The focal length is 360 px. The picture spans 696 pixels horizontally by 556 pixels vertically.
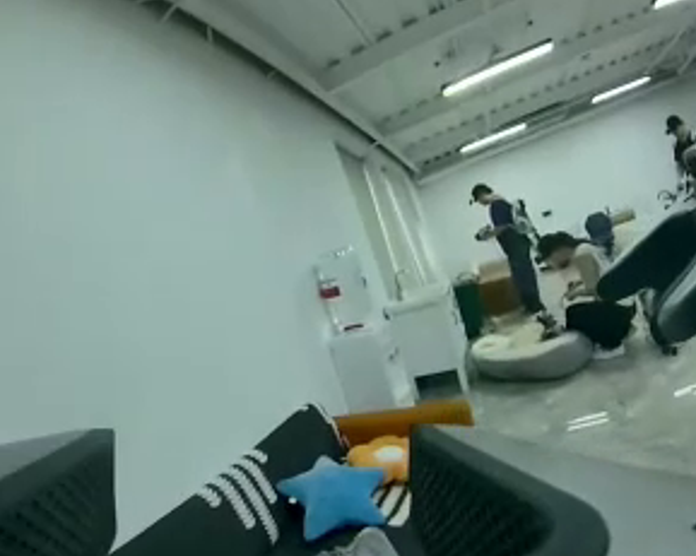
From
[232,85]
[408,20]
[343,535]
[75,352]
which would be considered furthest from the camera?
[408,20]

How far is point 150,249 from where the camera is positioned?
3.962 ft

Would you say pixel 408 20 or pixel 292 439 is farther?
pixel 408 20

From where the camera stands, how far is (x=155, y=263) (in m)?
1.21

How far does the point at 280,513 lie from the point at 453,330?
8.008 ft

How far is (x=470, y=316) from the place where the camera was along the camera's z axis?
169.91 inches

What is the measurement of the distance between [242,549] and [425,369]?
7.968 ft

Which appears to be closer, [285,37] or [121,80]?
[121,80]

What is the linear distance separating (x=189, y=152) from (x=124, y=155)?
0.42m

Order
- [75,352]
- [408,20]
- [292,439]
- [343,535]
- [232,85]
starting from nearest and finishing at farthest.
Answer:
1. [75,352]
2. [343,535]
3. [292,439]
4. [232,85]
5. [408,20]

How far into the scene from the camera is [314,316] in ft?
7.13

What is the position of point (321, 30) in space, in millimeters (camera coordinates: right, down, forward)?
(-142, -1987, 2561)

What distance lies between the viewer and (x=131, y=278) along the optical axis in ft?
3.57

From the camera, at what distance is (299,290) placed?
6.954 feet

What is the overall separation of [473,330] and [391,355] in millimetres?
2400

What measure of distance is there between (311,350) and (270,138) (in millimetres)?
1513

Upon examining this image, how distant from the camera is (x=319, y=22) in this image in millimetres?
2464

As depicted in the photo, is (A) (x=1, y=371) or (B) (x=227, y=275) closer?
(A) (x=1, y=371)

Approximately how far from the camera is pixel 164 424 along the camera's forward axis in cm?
103.7

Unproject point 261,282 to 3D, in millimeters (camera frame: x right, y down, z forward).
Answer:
(-433, 27, 1796)

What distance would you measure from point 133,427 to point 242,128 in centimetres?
184.8

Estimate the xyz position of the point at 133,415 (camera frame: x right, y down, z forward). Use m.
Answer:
(-0.628, 0.431, 0.945)

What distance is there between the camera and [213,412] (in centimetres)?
124.1
